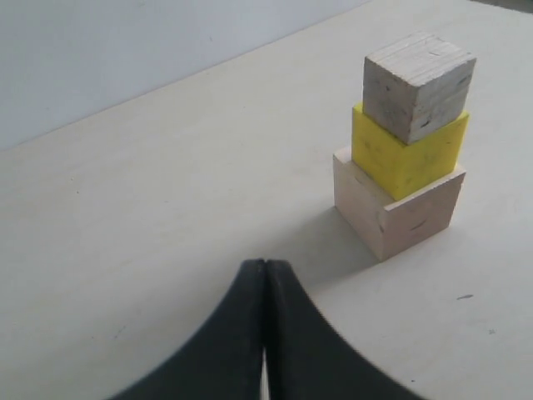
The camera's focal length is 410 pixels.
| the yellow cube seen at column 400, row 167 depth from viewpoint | 301 mm. |
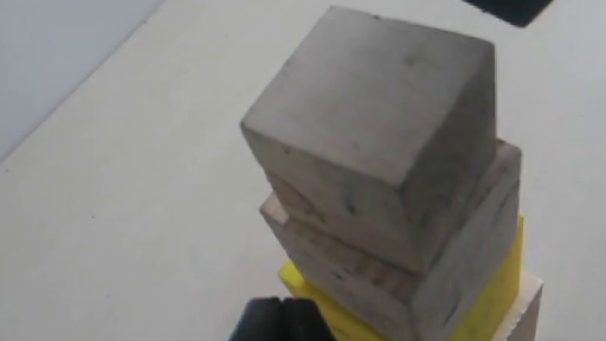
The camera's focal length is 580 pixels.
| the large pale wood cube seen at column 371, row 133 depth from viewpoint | 111 mm. |
